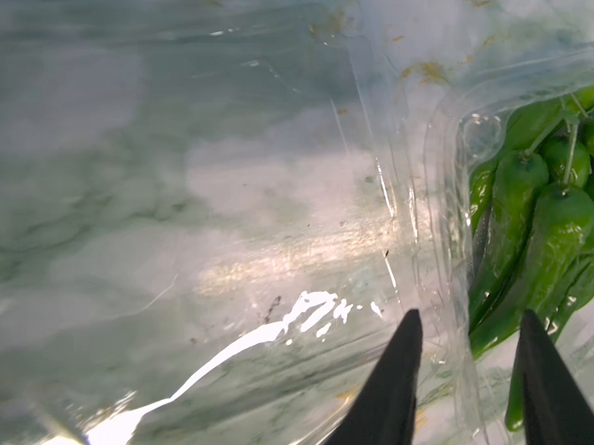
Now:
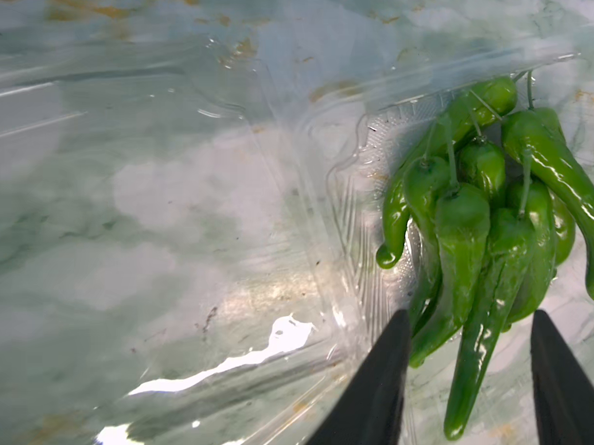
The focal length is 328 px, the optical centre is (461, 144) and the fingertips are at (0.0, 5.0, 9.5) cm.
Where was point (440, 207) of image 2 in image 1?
[543, 206]
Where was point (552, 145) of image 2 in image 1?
out of view
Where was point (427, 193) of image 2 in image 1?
[528, 190]
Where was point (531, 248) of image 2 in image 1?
out of view
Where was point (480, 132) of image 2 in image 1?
[570, 130]
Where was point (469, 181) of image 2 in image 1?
[556, 178]
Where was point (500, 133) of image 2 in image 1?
[580, 129]
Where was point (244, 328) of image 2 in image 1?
[306, 318]
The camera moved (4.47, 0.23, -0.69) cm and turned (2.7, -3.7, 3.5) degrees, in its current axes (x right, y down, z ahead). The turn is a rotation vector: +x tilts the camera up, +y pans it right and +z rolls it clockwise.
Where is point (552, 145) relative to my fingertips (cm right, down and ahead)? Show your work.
Match in image 1: out of view, so can't triangulate
Depth by eye ~ 14.8 cm
Right of the camera = (x - centre x) * depth / focal length = (552 - 461) * 14.8 / 328 = 4.1 cm
Down from the camera = (y - centre y) * depth / focal length = (145 - 144) * 14.8 / 328 = 0.0 cm
From the fingertips = (right, down, depth) - fingertips = (4.1, 0.0, 14.8) - (0.0, 5.0, 9.5) = (4.1, -5.0, 5.3) cm
Between the fingers? no
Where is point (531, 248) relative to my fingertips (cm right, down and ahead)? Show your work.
Match in image 1: out of view, so can't triangulate
Depth by eye ~ 14.3 cm
Right of the camera ~ 3.0 cm
Down from the camera ~ 4.2 cm
From the fingertips = (right, down, depth) - fingertips = (3.0, 4.2, 14.3) - (0.0, 5.0, 9.5) = (3.0, -0.8, 4.8) cm
Between the fingers? no
